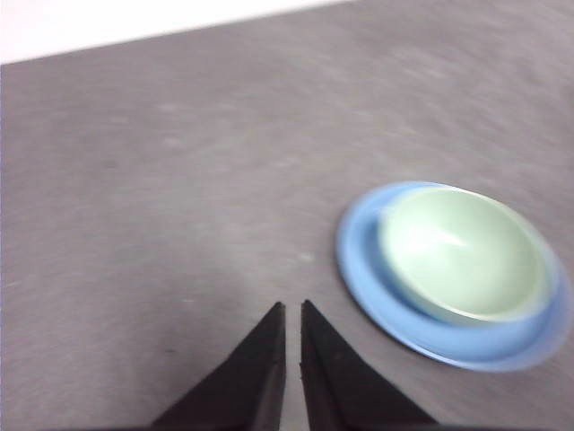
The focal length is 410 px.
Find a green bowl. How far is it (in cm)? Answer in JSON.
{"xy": [461, 253], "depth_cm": 40.9}
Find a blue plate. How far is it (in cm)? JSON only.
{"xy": [511, 346], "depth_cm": 34.8}
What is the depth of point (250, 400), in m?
0.074
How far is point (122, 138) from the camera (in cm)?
51.8
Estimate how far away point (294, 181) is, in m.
0.479
